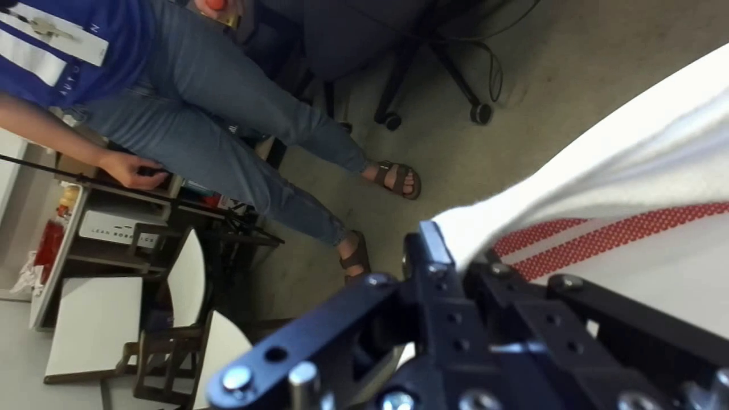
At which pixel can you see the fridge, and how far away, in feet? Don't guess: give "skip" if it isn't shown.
skip
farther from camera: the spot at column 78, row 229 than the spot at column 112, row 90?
yes
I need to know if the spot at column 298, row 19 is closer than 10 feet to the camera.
yes
